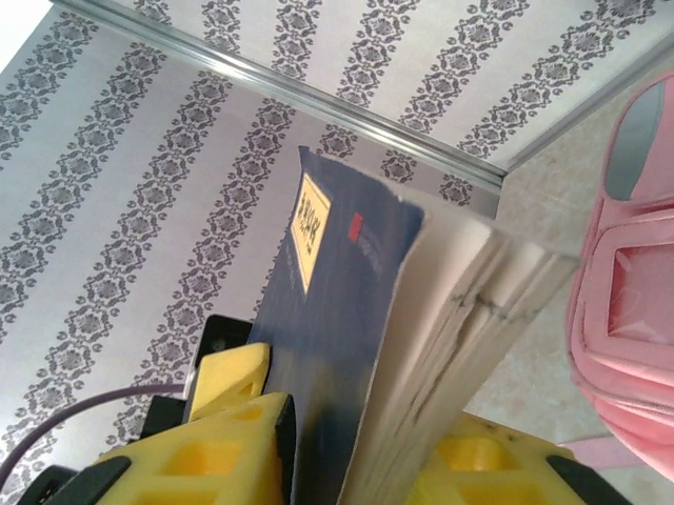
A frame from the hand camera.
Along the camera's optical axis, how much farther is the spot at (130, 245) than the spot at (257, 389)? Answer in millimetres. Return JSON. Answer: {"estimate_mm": 534}
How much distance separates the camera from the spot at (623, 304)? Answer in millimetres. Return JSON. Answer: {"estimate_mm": 302}
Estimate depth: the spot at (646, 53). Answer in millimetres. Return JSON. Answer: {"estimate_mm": 547}
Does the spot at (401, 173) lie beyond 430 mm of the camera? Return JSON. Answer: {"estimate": true}
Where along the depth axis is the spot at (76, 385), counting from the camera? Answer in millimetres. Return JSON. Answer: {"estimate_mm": 635}
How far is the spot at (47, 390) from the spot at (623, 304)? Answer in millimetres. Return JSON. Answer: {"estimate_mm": 747}
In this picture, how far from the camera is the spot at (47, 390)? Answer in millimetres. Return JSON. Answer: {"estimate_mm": 625}
